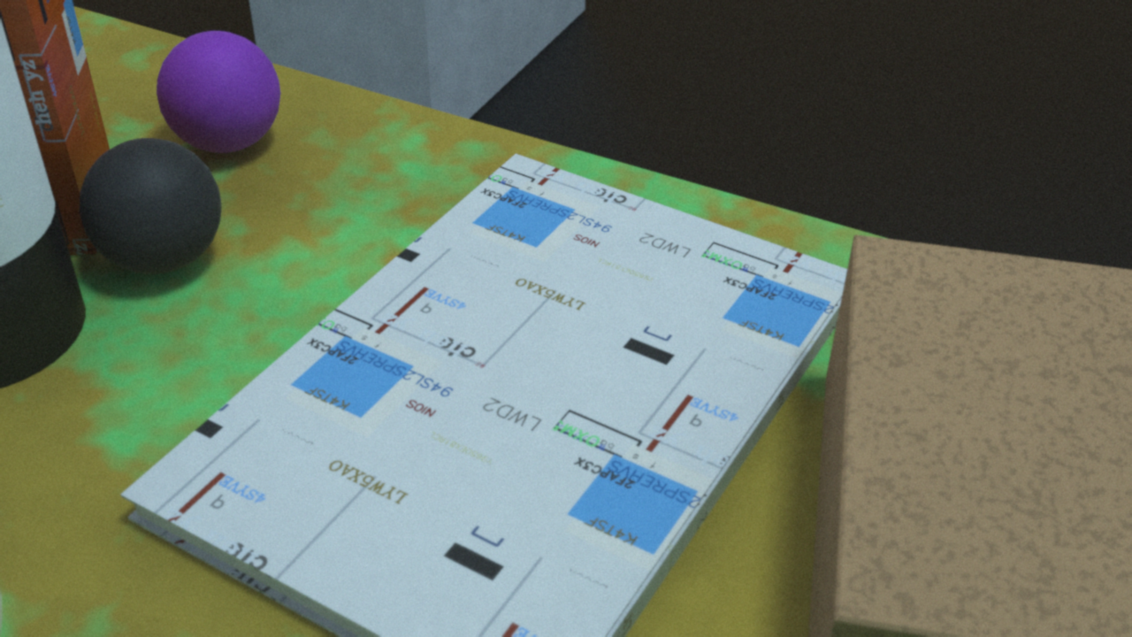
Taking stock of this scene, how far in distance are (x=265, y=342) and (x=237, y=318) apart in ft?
0.050

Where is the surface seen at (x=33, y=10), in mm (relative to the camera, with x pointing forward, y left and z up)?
(369, 153, 88)

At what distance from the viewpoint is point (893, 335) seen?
316 millimetres

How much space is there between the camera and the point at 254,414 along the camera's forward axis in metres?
0.354

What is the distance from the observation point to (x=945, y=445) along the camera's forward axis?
288mm

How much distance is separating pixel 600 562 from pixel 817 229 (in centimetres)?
17.1

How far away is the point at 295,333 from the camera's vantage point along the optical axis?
0.395 meters

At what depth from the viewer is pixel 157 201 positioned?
38.8cm

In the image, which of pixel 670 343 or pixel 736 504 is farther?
pixel 670 343

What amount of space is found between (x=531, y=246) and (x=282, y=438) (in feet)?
0.355

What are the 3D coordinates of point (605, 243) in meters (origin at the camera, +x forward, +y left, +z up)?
(0.415, -0.013, 0.024)

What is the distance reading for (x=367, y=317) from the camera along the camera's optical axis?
0.386 meters

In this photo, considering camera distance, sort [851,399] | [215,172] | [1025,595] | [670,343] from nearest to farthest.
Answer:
[1025,595]
[851,399]
[670,343]
[215,172]

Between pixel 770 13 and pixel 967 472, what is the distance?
1.764 metres

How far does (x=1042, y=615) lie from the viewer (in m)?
0.253

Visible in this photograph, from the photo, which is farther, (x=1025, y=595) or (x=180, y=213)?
(x=180, y=213)

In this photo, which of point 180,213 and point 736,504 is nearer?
point 736,504

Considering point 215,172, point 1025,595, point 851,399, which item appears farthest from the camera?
point 215,172

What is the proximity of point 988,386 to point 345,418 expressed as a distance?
16.8 centimetres

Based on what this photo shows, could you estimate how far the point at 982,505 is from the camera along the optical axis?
27.4 cm

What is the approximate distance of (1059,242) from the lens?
152.6cm

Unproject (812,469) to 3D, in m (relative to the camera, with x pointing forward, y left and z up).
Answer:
(0.354, -0.068, -0.041)

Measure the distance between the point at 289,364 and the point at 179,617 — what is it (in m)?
0.083
